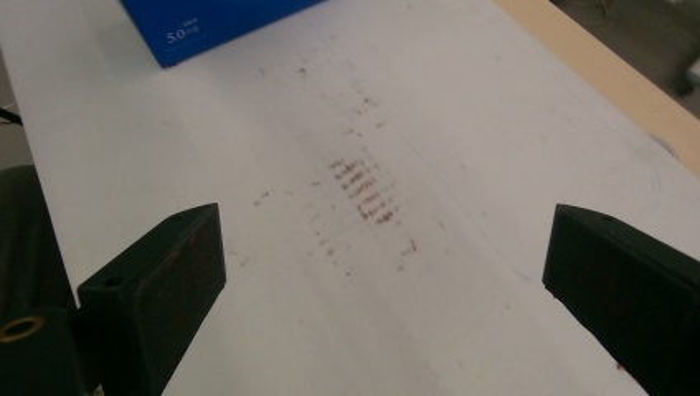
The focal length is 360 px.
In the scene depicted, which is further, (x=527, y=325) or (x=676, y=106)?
(x=676, y=106)

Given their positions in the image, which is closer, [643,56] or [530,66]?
[530,66]

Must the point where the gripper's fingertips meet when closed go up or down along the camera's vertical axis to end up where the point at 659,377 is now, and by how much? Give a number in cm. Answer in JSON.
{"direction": "down", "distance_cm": 2.7}

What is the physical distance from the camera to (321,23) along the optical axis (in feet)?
1.316

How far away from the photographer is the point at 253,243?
292 mm

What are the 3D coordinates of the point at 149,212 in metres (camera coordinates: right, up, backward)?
(-0.169, -0.012, -0.302)

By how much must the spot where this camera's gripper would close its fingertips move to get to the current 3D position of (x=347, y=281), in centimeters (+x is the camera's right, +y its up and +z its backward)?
(-1.0, -5.9, -16.8)

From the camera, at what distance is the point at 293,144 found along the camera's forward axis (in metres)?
0.333

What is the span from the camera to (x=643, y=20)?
138.4 cm

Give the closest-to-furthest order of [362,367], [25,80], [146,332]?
[146,332] < [362,367] < [25,80]

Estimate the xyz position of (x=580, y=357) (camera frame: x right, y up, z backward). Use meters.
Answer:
(0.169, -0.117, -0.260)

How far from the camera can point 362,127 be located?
0.342 metres

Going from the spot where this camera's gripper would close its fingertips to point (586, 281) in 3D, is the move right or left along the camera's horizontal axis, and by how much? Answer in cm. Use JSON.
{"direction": "right", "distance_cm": 4.6}

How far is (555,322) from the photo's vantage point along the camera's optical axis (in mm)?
270

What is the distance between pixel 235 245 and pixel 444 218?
17.5 centimetres

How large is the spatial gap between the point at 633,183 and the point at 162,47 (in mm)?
461

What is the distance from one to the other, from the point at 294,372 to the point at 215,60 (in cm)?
31.2

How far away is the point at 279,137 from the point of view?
1.102 ft

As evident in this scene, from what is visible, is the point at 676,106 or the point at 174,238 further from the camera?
the point at 676,106

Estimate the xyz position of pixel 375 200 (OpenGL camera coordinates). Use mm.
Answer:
(23, -3, -310)

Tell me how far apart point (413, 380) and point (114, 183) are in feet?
0.965

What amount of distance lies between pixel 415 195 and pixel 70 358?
28.0 cm

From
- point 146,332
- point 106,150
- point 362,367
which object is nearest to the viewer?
point 146,332

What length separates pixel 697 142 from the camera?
13.69 inches

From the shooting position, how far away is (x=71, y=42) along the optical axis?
0.384 meters

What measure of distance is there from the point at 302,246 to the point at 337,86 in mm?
170

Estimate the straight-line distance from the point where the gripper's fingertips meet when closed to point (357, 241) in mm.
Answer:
184
